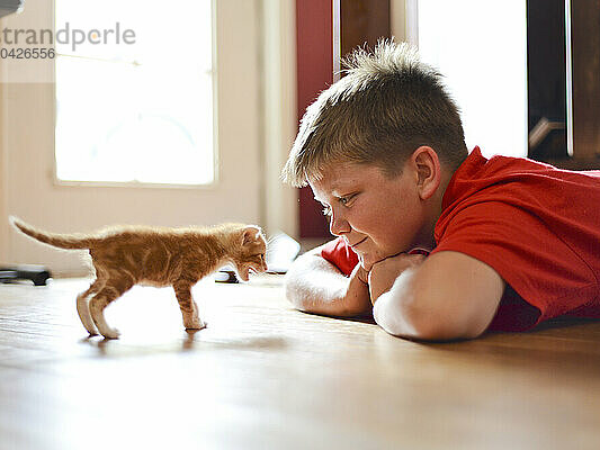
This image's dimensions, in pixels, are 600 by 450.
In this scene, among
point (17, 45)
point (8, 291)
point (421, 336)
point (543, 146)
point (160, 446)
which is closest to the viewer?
point (160, 446)

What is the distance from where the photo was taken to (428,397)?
24.0 inches

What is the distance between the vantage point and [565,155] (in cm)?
231

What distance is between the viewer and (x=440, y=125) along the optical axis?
1138 millimetres

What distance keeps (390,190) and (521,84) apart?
228 cm

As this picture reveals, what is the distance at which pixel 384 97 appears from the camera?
3.67ft

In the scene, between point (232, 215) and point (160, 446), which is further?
point (232, 215)

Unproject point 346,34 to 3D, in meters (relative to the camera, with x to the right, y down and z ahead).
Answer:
(0.22, -0.91, 3.25)

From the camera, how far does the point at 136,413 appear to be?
566 mm

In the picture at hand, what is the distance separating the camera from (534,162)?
1.15m

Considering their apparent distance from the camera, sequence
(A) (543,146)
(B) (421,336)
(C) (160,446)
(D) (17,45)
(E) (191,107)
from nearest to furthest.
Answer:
(C) (160,446) < (B) (421,336) < (A) (543,146) < (D) (17,45) < (E) (191,107)

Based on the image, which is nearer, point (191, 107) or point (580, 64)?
point (580, 64)

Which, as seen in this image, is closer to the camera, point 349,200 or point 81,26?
point 349,200

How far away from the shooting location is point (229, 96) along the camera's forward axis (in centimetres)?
386

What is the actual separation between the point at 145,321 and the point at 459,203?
23.3 inches

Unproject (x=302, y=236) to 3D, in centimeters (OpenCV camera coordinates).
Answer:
(1, 7, 395)

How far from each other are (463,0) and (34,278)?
7.77ft

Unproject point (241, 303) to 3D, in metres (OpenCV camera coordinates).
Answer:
(-0.13, 0.18, 1.58)

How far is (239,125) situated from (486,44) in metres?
1.43

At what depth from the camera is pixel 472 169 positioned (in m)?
1.10

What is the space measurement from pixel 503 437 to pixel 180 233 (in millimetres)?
639

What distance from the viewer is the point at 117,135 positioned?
3443 mm

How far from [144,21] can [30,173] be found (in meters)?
1.05
